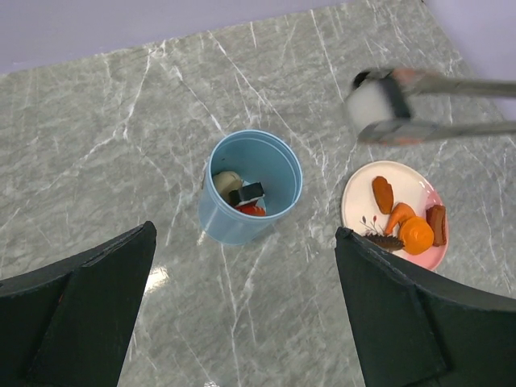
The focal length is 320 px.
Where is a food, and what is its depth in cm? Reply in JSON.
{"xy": [382, 189], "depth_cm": 54.1}
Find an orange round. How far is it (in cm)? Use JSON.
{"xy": [416, 234], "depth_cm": 50.8}
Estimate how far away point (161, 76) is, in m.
0.529
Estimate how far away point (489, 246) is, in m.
0.588
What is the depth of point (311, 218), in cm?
51.4
